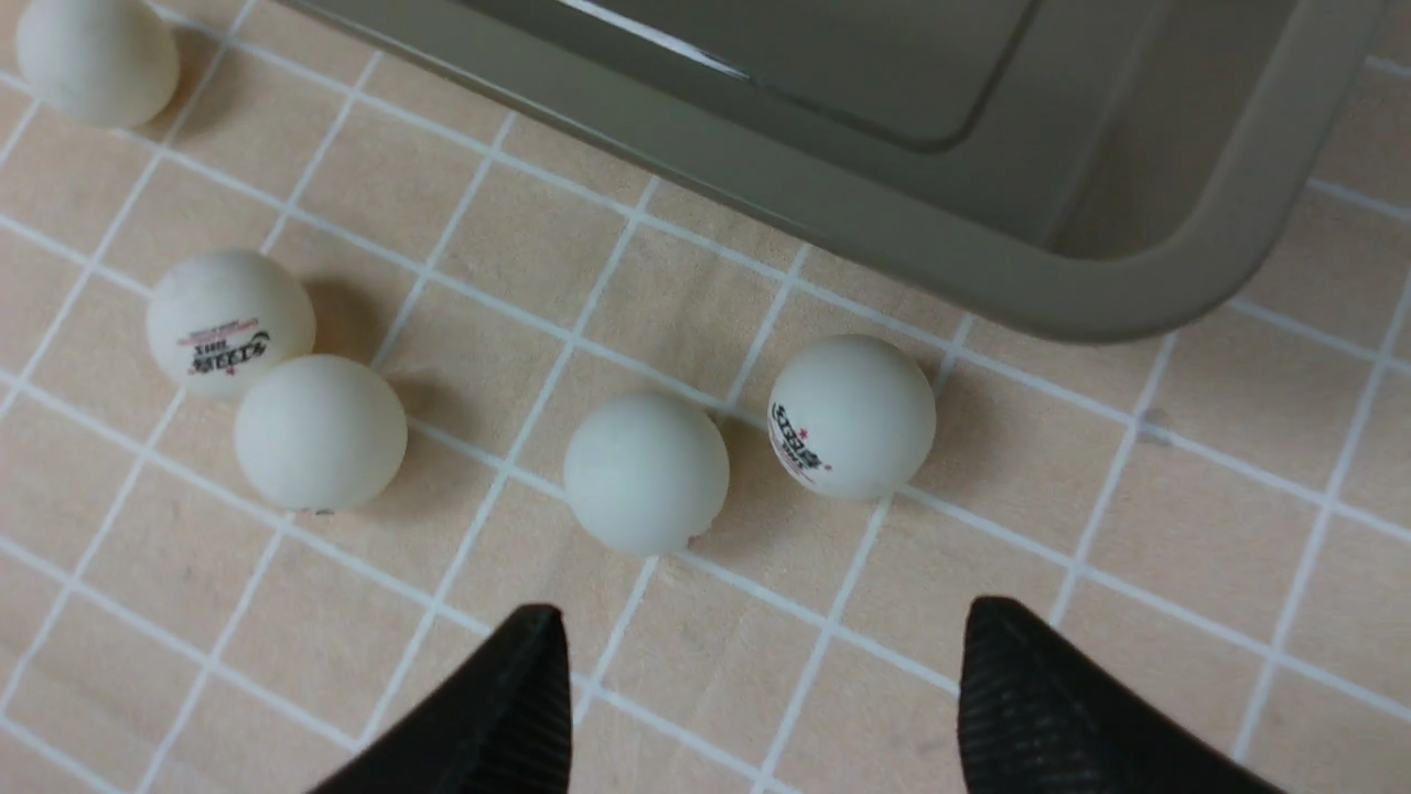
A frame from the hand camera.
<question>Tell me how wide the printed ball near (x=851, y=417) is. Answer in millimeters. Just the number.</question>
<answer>39</answer>
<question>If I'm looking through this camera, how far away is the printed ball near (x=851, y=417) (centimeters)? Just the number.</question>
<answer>22.2</answer>
